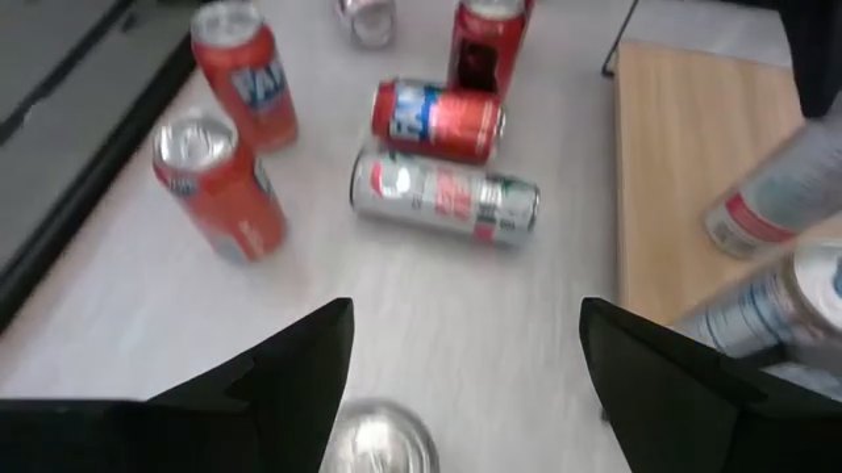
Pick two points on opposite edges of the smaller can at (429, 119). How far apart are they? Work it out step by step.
Real size ~ 12.1 cm
Edges: (372, 109), (502, 132)
Size in pixels = sqrt((502 - 372)**2 + (132 - 109)**2) = 132 px
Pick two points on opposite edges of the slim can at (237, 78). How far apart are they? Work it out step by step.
Real size ~ 6.2 cm
Edges: (213, 91), (279, 58)
Size in pixels = sqrt((279 - 213)**2 + (91 - 58)**2) = 74 px
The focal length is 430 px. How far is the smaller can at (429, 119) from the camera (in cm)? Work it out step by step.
Distance from the camera = focal length * real size / size in pixels = 430 * 12.1 / 132 = 39.4 cm
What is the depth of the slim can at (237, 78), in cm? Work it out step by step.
Distance from the camera = focal length * real size / size in pixels = 430 * 6.2 / 74 = 36.0 cm
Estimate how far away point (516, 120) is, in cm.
47.2
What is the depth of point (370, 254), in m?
0.38
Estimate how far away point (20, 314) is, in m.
0.34
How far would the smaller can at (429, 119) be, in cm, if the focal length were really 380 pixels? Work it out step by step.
Distance from the camera = focal length * real size / size in pixels = 380 * 12.1 / 132 = 34.8 cm
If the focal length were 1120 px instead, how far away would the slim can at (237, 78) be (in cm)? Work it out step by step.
Distance from the camera = focal length * real size / size in pixels = 1120 * 6.2 / 74 = 93.8 cm
